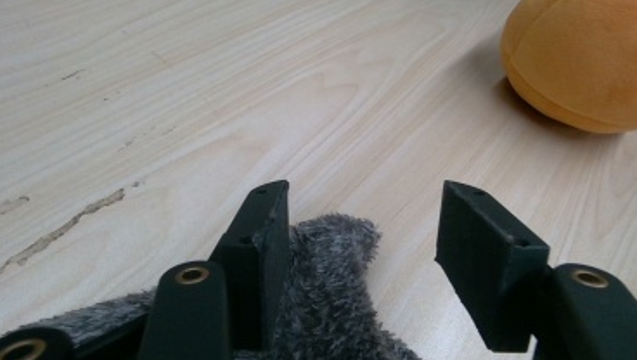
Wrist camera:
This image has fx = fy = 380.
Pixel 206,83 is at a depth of 22.2 centimetres.
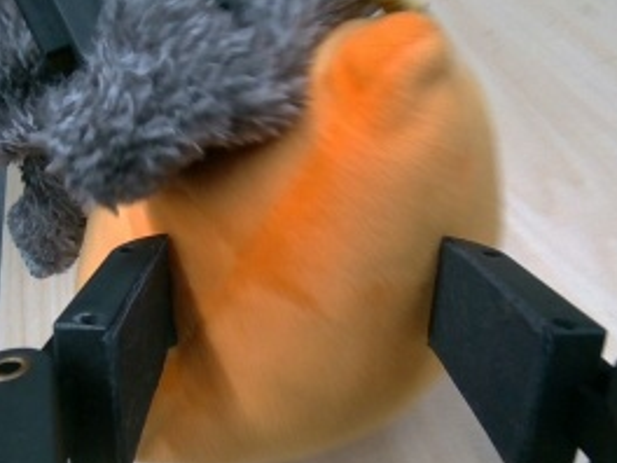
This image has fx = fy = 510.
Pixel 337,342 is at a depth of 11.3 centimetres.
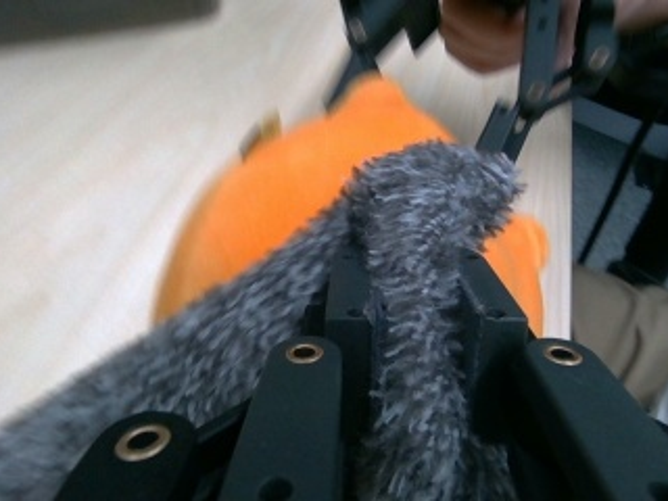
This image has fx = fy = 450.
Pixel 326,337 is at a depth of 7.4 centimetres.
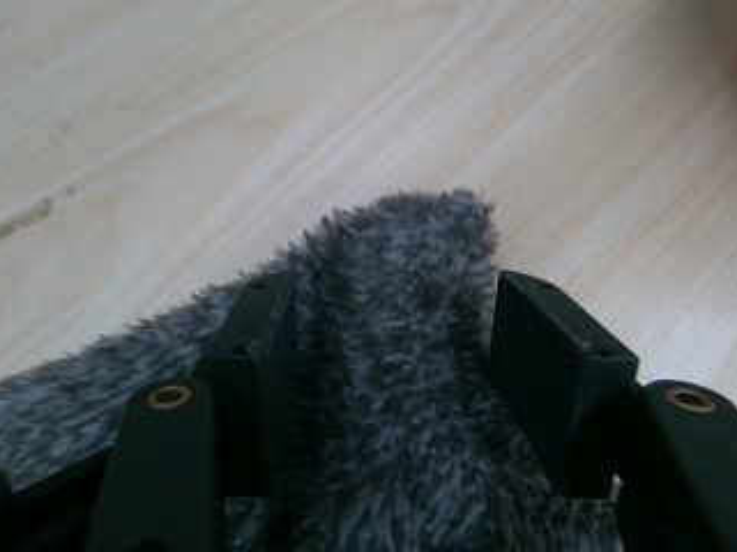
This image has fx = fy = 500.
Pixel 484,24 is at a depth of 17.5 centimetres.
